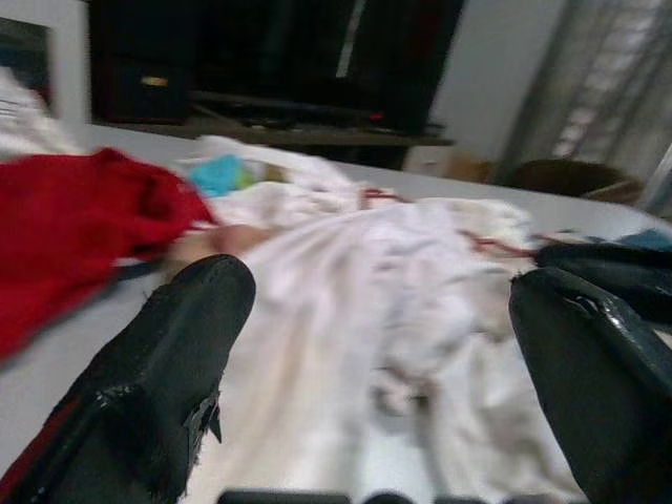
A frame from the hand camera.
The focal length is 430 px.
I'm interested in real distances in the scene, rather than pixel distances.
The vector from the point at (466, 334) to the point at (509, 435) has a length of 7.1 cm.
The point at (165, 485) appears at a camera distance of 6.6 cm.
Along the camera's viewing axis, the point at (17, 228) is 23.3 cm out.
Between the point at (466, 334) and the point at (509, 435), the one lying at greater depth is the point at (466, 334).
